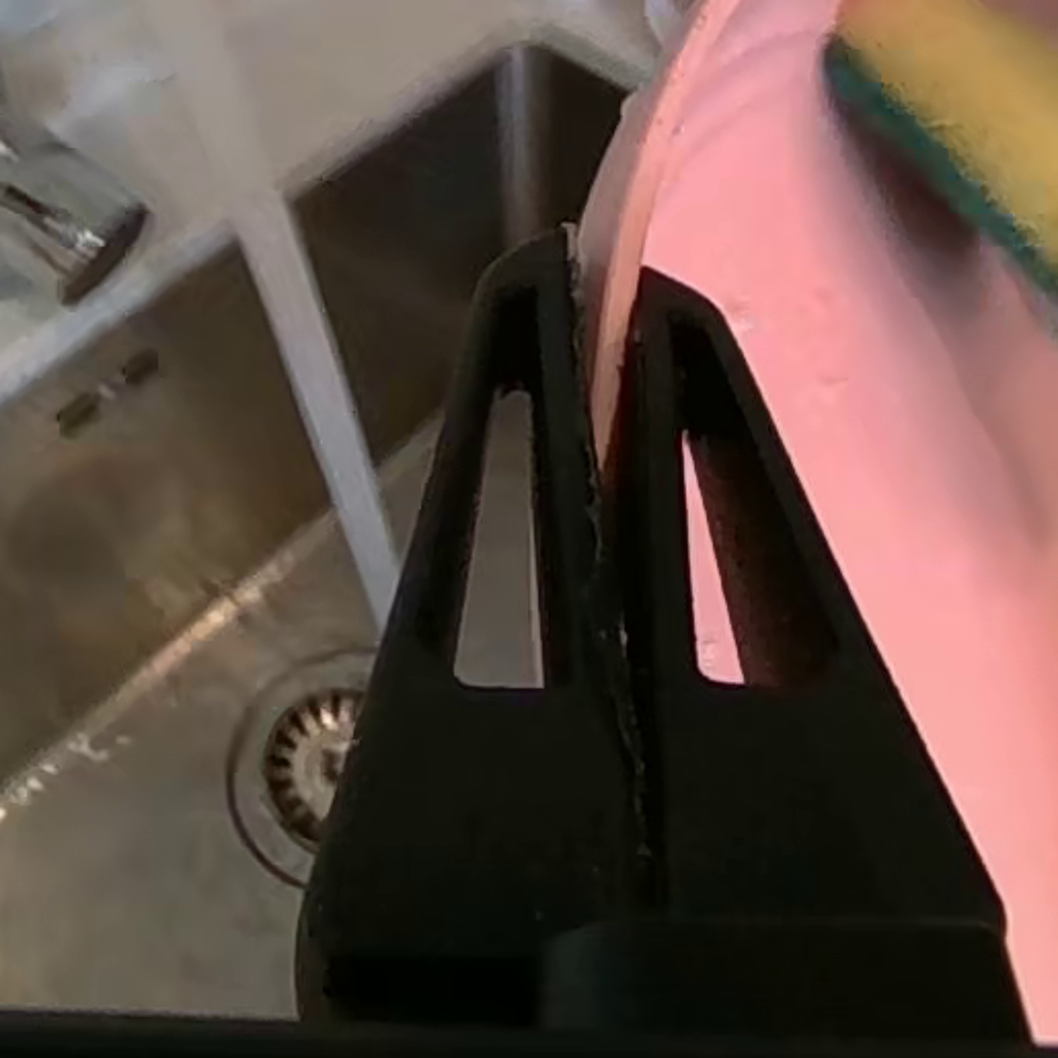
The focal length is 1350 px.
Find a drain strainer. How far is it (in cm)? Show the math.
Pixel: (294, 736)
Edge pixels: (258, 857), (317, 660)
Apparent span = √((317 - 258)² + (857 - 660)²) = 206 px
Actual span ≈ 9.8 cm
Distance = focal length × actual span / apparent span = 1350 × 9.8 / 206 = 64.2 cm
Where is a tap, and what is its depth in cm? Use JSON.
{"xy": [29, 212], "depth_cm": 44.0}
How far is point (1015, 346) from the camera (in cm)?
20.6
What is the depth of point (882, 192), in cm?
19.0
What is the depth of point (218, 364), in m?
0.596
